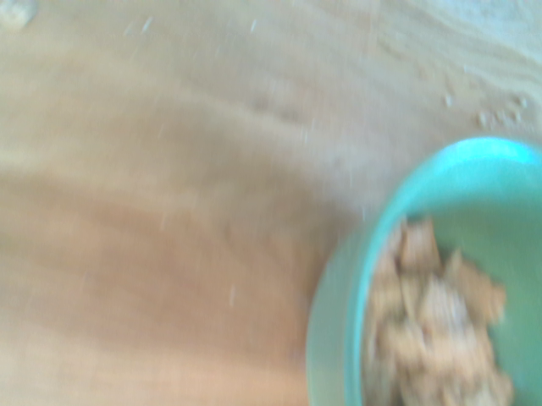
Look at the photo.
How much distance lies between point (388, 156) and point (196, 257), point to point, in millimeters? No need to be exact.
110 mm

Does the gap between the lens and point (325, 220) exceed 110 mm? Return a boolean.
true

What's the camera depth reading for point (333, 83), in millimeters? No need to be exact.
240 mm

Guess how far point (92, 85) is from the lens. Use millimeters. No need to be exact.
187 mm

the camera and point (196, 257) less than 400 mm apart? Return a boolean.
true

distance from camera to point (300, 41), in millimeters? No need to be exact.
235 mm

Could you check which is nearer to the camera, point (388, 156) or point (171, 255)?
point (171, 255)

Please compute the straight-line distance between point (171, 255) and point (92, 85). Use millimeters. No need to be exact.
68 mm

